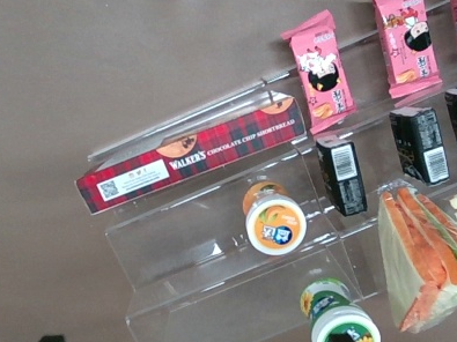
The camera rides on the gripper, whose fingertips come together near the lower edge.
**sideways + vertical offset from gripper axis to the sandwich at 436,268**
right by 172 mm, down by 37 mm

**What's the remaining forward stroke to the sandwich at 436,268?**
about 192 mm

